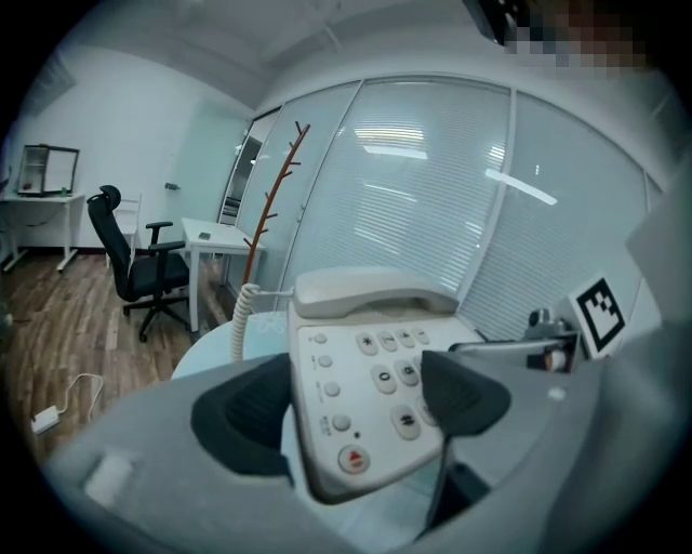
How far back from the lens is the telephone at (368, 368)? Give it in centimetres. Round it.

That's 9 cm.

Out of the point at (205, 199) and the coat rack at (268, 203), which one is the farther away?

The point at (205, 199) lies farther out.

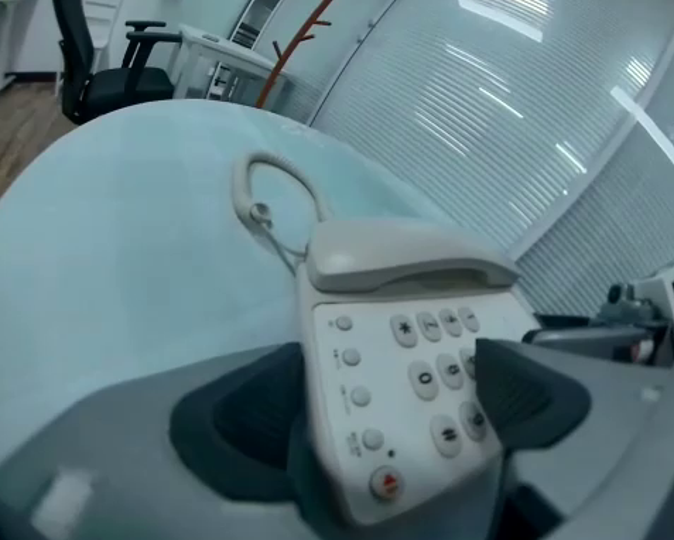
How far back from the lens is the point at (424, 74)? Give it in centimetres. Round it.

That's 54 cm.

